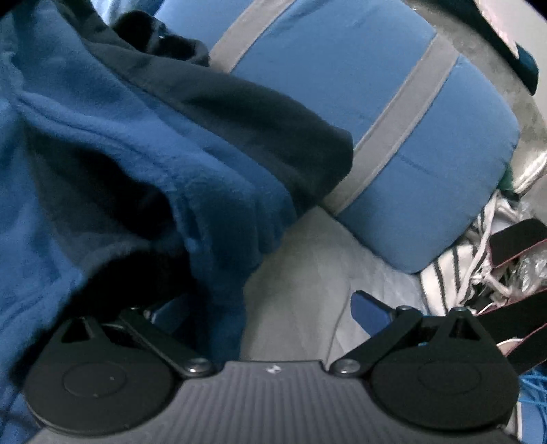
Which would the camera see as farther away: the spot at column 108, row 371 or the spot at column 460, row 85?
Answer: spot at column 460, row 85
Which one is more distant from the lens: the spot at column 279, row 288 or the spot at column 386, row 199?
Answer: spot at column 386, row 199
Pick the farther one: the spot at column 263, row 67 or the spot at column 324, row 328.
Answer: spot at column 263, row 67
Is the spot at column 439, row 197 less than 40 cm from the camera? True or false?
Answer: True.
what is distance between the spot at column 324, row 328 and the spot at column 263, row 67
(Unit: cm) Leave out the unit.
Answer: 28.4
